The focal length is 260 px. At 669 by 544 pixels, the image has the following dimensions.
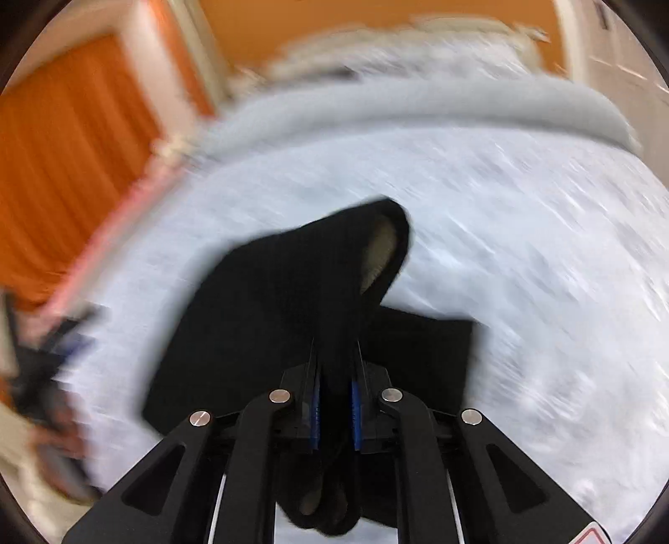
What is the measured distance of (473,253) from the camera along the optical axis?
26.2 centimetres

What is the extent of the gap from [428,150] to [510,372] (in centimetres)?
45.4

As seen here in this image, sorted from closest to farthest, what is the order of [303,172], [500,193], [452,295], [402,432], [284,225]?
1. [402,432]
2. [452,295]
3. [500,193]
4. [284,225]
5. [303,172]

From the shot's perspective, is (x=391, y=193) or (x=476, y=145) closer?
(x=391, y=193)

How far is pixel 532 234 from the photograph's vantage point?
0.250 m

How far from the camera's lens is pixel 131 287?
0.470 meters

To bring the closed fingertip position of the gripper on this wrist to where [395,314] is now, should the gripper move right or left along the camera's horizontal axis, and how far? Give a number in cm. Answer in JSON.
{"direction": "right", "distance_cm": 5.5}

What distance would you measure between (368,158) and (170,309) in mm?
472

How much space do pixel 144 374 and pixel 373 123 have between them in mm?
824

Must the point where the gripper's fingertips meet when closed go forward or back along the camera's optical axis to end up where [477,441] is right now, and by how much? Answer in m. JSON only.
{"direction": "back", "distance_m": 0.074}

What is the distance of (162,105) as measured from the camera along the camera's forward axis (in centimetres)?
151.3

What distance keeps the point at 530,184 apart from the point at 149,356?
0.652 m

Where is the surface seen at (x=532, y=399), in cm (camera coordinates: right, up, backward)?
(15.8, -9.4, -14.8)

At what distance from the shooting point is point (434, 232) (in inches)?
11.84

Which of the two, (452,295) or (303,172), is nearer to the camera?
(452,295)

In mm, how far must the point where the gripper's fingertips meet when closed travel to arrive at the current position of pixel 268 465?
81

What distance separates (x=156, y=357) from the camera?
297 mm

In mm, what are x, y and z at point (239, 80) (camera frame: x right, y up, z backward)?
(-785, 1654, -1537)

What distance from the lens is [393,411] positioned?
71 millimetres

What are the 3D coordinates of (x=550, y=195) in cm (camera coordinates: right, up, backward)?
(33.3, 13.4, -28.1)

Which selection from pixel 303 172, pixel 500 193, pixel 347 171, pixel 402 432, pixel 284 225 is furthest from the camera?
pixel 303 172

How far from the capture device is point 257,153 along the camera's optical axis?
0.797m

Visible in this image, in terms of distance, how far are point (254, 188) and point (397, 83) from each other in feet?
1.792

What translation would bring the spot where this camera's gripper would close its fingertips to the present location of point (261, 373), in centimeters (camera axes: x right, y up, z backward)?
(-7.1, -4.9, -9.7)

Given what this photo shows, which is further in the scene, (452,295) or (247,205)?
(247,205)

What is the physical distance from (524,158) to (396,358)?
46.5cm

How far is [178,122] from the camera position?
1646 mm
